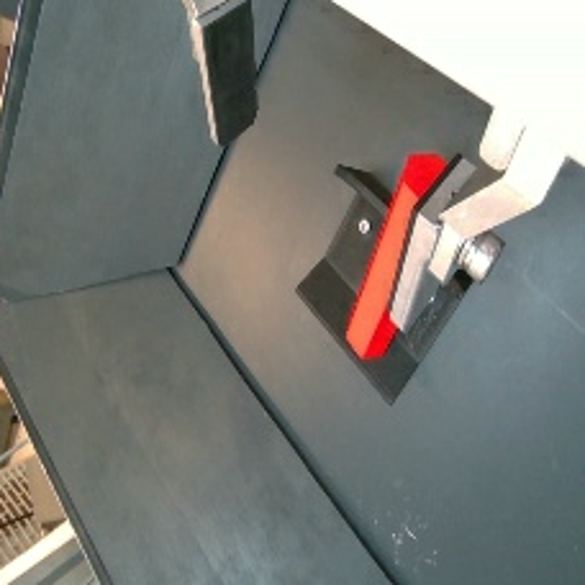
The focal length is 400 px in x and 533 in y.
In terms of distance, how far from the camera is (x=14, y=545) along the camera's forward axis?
3.485 ft

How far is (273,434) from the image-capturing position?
1.456 ft

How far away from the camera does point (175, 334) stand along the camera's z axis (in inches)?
19.10

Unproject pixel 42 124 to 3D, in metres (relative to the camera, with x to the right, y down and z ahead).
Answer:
(-0.265, -0.134, 0.418)

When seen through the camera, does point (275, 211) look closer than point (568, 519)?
No

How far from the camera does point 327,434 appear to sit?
1.402 feet

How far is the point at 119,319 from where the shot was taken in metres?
0.493

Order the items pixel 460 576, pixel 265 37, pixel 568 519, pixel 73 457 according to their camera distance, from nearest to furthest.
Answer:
pixel 568 519, pixel 460 576, pixel 265 37, pixel 73 457

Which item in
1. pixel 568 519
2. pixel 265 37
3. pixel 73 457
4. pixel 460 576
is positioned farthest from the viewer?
pixel 73 457

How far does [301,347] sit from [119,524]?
0.762 ft

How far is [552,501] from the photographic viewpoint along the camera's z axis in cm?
32.7

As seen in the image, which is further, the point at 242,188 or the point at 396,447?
the point at 242,188

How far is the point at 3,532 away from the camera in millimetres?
1084

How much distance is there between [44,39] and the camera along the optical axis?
1.262ft

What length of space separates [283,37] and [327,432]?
313 millimetres

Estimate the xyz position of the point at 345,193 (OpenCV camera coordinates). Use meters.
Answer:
(0.052, -0.073, 0.391)

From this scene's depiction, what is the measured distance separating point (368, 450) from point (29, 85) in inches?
17.41

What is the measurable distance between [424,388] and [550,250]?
0.446 feet

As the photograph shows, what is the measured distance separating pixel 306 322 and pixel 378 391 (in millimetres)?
102

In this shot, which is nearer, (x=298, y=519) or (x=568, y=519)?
(x=568, y=519)

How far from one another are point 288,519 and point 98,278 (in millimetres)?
319

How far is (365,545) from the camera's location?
1.369 feet

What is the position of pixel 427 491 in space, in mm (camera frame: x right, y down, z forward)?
(127, 141, 379)
